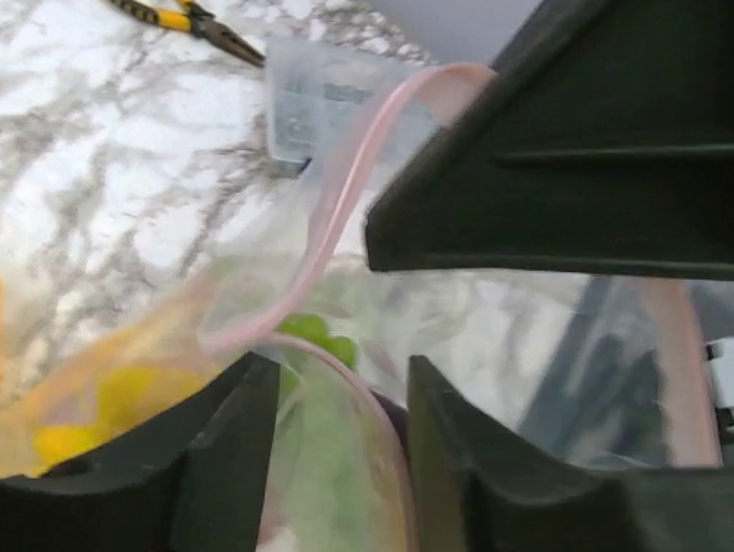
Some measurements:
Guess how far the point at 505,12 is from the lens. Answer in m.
0.634
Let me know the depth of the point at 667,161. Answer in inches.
4.3
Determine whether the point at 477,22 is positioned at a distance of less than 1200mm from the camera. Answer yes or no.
Yes
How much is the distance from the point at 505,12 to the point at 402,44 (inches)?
4.6
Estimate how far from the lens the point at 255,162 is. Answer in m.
0.522
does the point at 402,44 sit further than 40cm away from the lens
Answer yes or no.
Yes
